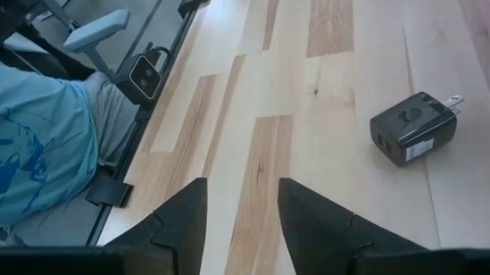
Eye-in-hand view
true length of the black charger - 66 mm
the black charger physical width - 37 mm
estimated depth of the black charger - 183 mm
